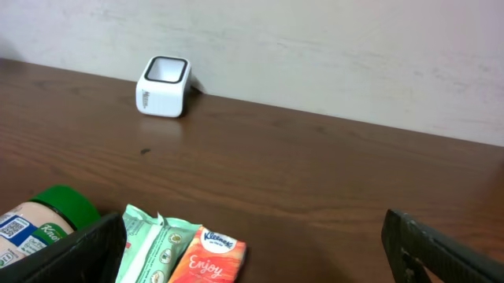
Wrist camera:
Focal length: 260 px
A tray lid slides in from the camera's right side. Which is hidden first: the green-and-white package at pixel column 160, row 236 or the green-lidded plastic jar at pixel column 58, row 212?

The green-and-white package.

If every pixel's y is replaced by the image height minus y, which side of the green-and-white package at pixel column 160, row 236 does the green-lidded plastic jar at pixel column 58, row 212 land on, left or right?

Left.

